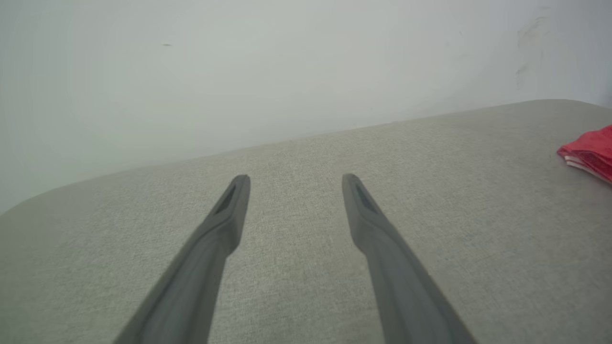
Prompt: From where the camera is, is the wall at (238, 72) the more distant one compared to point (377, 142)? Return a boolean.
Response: true

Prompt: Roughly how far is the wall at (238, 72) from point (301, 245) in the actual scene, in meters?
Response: roughly 0.400m

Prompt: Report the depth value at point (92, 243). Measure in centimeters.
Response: roughly 22.8cm

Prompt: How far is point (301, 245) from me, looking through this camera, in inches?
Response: roughly 8.0in

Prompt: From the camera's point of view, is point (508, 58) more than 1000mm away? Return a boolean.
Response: false

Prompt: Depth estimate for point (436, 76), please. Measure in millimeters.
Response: roughly 563mm

